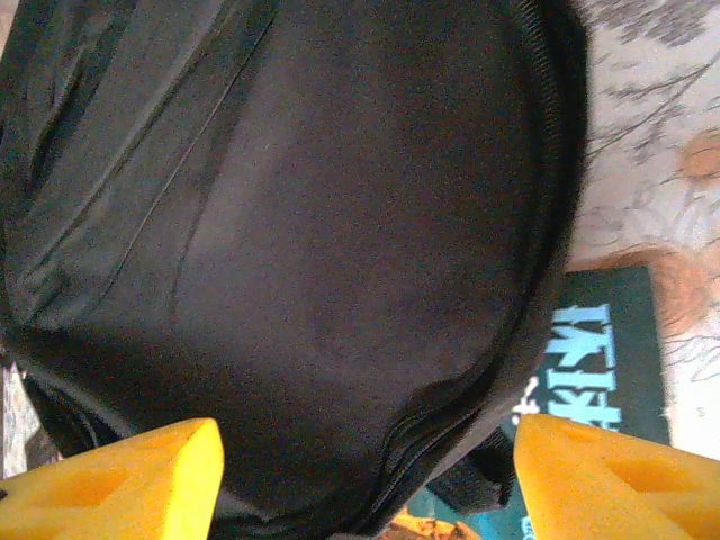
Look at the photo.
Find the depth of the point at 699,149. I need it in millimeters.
around 168 mm
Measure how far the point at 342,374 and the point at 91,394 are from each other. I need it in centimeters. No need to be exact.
around 11 cm
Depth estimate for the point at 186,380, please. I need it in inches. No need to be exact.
around 8 in
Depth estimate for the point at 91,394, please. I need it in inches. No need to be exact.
around 8 in
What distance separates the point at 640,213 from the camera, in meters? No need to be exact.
around 0.18 m
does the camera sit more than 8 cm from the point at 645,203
yep
